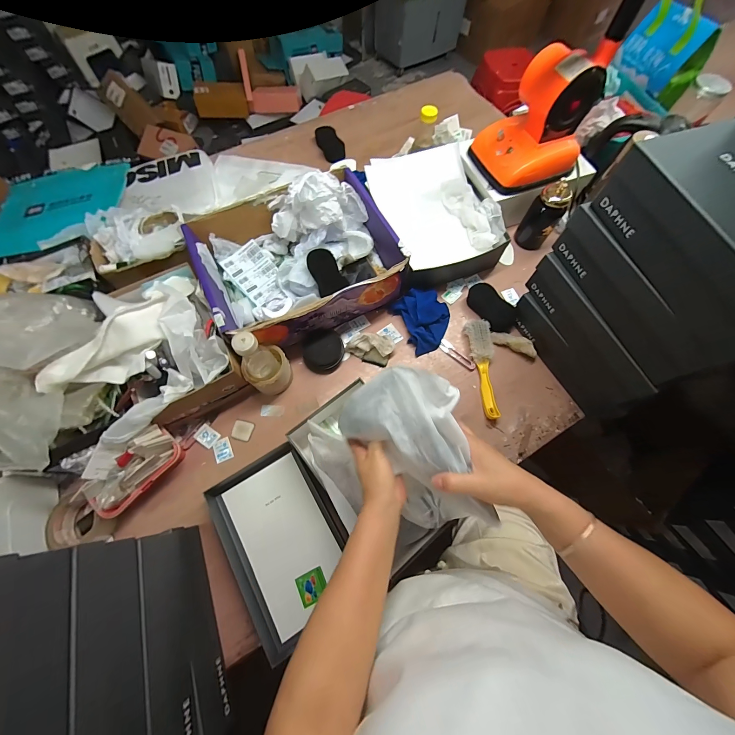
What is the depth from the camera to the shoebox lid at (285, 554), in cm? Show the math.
Opposite edges: (220, 482), (288, 657)
True size across the line of sight ≈ 35.0 cm
Apparent size = √((288 - 220)² + (657 - 482)²) = 188 px
Focal length ≈ 310 px
Depth = focal length × true size / apparent size = 310 × 35.0 / 188 = 57.7 cm
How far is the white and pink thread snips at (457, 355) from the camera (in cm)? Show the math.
Opposite edges: (440, 342), (474, 370)
True size across the line of sight ≈ 10.1 cm
Apparent size = √((474 - 440)² + (370 - 342)²) = 44 px
Depth = focal length × true size / apparent size = 310 × 10.1 / 44 = 71.2 cm
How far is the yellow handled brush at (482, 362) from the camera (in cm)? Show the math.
Opposite edges: (472, 319), (498, 420)
True size across the line of sight ≈ 22.9 cm
Apparent size = √((498 - 472)² + (420 - 319)²) = 104 px
Depth = focal length × true size / apparent size = 310 × 22.9 / 104 = 68.3 cm
